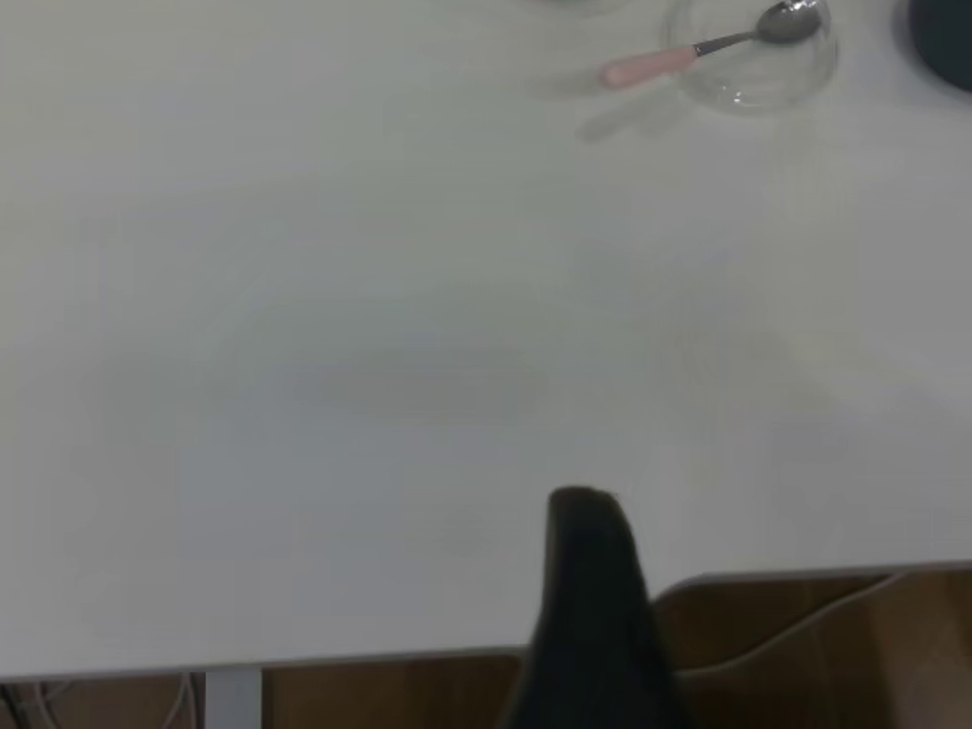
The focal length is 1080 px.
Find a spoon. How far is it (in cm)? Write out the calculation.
Position in the image: (788, 20)
Edges: (603, 84), (818, 12)
Size in pixels = √((818 − 603)² + (84 − 12)²) = 227 px
True size ≈ 12.0 cm
Distance from the camera = focal length × true size ÷ size in pixels = 1080 × 12.0 ÷ 227 = 57.1 cm
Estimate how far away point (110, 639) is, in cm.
45.6
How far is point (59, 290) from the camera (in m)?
0.52
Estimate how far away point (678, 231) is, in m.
0.53
